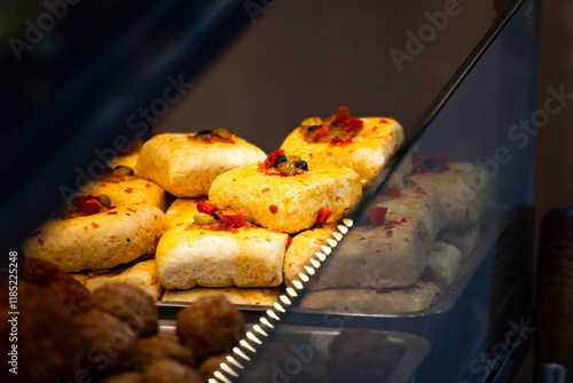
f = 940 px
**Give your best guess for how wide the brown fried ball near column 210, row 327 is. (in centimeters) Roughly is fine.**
Probably around 4 cm.

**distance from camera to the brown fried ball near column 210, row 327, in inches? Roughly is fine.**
Estimated at 20 in.

